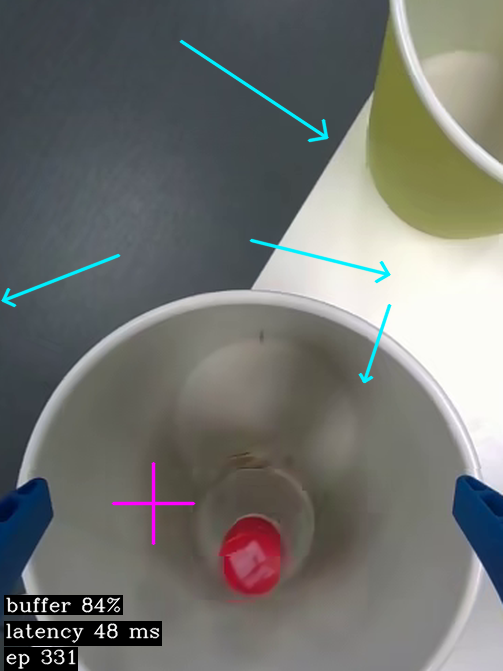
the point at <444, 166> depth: 27 cm
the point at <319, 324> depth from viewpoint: 26 cm
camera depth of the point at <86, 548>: 28 cm
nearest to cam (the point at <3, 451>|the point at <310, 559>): the point at <310, 559>
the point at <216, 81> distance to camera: 113 cm
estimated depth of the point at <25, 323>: 120 cm
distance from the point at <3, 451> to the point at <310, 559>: 104 cm
